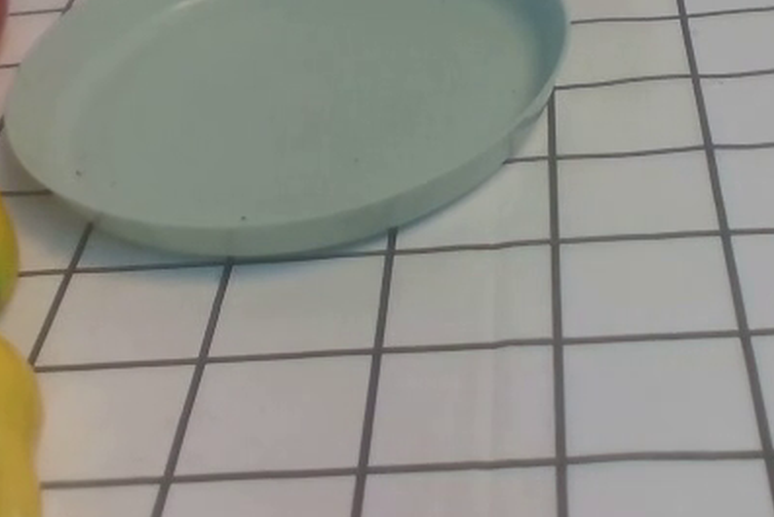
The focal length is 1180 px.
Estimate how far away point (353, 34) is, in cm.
41.4
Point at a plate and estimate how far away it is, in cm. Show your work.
Position in the image: (287, 88)
Edge pixels: (12, 144), (567, 33)
Apparent size = sqrt((567 - 12)**2 + (144 - 33)**2) = 566 px
Real size ~ 17.6 cm
Depth = focal length * real size / apparent size = 1180 * 17.6 / 566 = 36.7 cm
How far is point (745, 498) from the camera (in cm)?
26.0
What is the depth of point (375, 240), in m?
0.34
